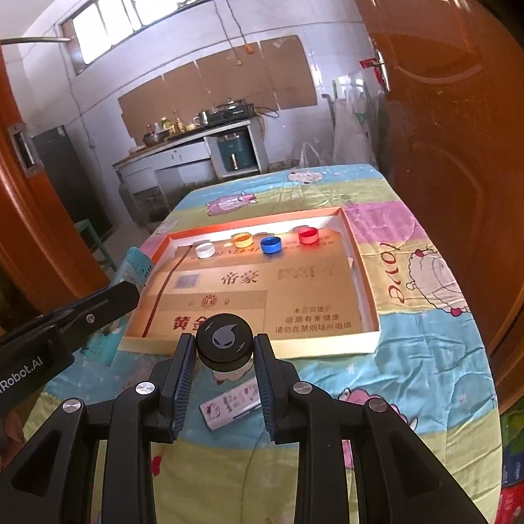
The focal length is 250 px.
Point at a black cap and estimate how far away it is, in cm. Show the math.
Location: (223, 339)
Endpoints: (224, 313), (224, 371)
Size in pixels = 371 - 313 = 58 px
Physical size: about 3.0 cm
Depth = focal length * physical size / size in pixels = 250 * 3.0 / 58 = 12.9 cm
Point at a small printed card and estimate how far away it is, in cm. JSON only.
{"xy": [238, 401], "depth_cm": 19.1}
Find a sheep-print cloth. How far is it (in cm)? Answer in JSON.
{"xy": [429, 364], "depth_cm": 15.7}
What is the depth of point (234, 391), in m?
0.20
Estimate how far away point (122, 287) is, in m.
0.14
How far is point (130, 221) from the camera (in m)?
2.76
